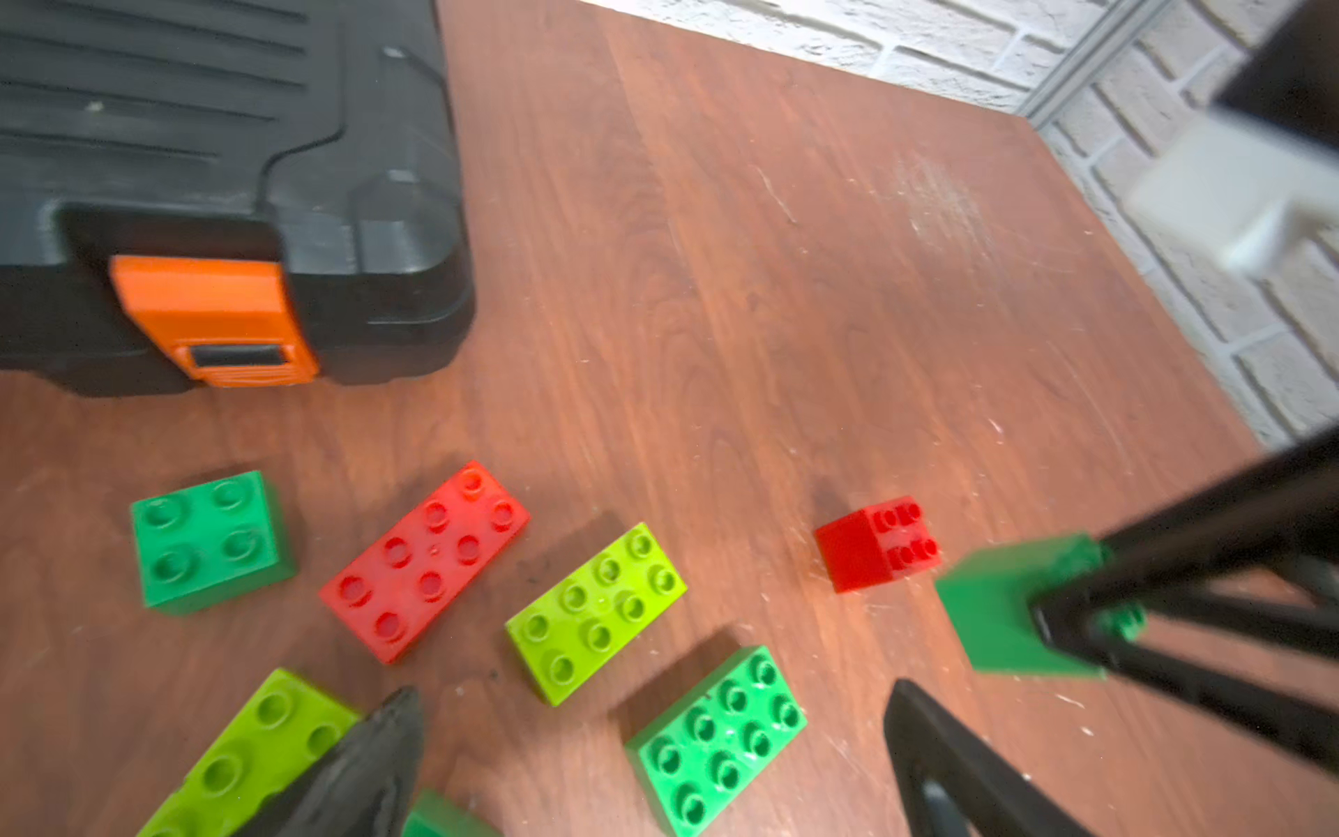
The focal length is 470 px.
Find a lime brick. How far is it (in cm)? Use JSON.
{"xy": [602, 605], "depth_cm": 17.7}
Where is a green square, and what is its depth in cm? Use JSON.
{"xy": [211, 542], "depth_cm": 14.7}
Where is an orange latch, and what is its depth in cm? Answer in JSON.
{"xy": [211, 309], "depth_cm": 13.6}
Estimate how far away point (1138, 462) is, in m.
0.374
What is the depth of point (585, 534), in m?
0.205
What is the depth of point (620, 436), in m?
0.230
